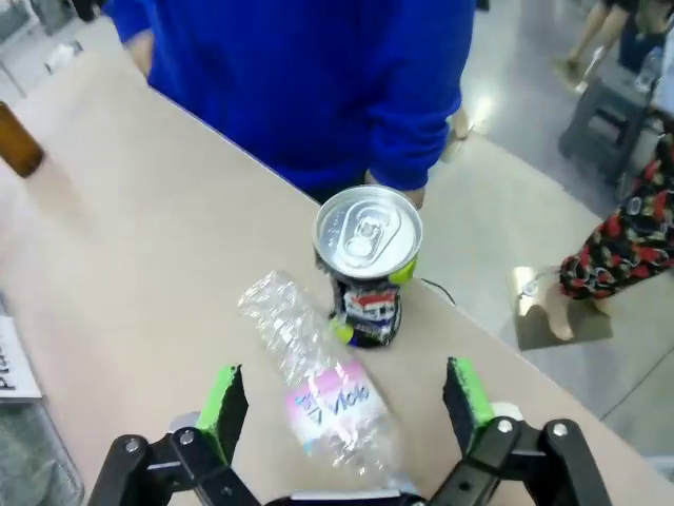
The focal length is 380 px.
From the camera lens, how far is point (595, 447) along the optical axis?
0.204 meters

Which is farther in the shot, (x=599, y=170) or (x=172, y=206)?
(x=599, y=170)

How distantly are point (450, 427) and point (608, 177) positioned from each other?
164.9cm

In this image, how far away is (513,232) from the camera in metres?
1.286

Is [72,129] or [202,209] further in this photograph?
[72,129]

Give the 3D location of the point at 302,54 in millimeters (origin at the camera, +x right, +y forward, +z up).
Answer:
(-33, 333, 202)

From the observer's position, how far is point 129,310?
11.39 inches

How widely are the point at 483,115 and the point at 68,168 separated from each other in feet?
5.493

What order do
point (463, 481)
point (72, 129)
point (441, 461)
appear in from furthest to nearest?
point (72, 129) > point (441, 461) > point (463, 481)

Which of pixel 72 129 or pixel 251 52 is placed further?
pixel 72 129

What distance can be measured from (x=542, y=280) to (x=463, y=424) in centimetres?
125.9

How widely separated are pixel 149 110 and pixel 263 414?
0.393 meters

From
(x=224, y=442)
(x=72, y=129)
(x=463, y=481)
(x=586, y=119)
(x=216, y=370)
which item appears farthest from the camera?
(x=586, y=119)

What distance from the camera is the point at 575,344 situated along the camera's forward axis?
3.517 feet

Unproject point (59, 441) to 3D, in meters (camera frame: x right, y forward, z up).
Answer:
(-0.237, 0.234, -0.154)

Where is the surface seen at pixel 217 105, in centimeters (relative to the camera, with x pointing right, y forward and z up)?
(-14.3, 41.3, 18.5)

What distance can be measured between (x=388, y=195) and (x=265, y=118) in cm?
27.8

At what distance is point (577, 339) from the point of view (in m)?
1.077

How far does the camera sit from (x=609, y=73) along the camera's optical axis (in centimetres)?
106.6

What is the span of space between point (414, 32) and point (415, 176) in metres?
0.183

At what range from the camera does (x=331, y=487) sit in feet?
0.709

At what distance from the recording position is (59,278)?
0.313m

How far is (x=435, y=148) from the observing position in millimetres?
416
